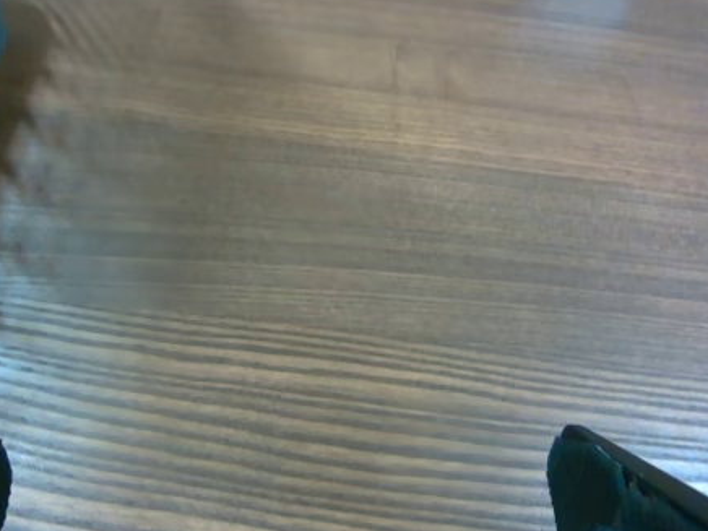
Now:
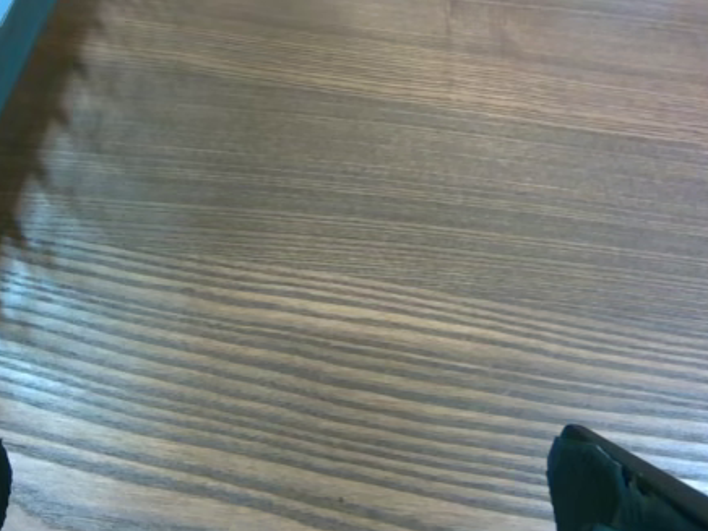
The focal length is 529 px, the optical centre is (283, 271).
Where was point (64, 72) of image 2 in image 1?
[11, 122]
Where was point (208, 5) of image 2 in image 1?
[158, 52]
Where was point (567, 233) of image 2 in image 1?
[511, 274]
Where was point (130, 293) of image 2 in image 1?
[81, 352]
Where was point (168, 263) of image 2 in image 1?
[119, 320]
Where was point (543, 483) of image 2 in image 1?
[493, 526]
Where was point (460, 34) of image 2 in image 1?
[406, 78]
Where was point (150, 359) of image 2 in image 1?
[102, 421]
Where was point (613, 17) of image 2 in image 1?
[549, 59]
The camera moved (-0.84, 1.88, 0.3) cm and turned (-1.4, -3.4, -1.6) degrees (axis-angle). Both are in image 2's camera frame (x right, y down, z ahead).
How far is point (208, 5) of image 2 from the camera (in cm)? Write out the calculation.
Same point in image 1: (158, 52)
Lens distortion: small
Without the rotation = (158, 52) rotated by (1.4, 3.4, 1.6) degrees = (196, 36)
Shift in y = 36 - 5 = 31 px
Pixels from centre = 36 - 271 = -235 px
Depth = (focal length * move down - pixels from centre * move ahead) / shift = (529 * 1.88 - (-235) * 0.3) / 31 = (994.52 - (-70.5)) / 31 = 1065.02 / 31 = 34.4 cm
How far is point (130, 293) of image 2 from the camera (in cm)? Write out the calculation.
Same point in image 1: (81, 352)
Lens distortion: small
Without the rotation = (81, 352) rotated by (1.4, 3.4, 1.6) degrees = (115, 332)
Shift in y = 332 - 293 = 39 px
Pixels from centre = 332 - 271 = 61 px
Depth = (focal length * move down - pixels from centre * move ahead) / shift = (529 * 1.88 - 61 * 0.3) / 39 = (994.52 - 18.3) / 39 = 976.22 / 39 = 25.0 cm
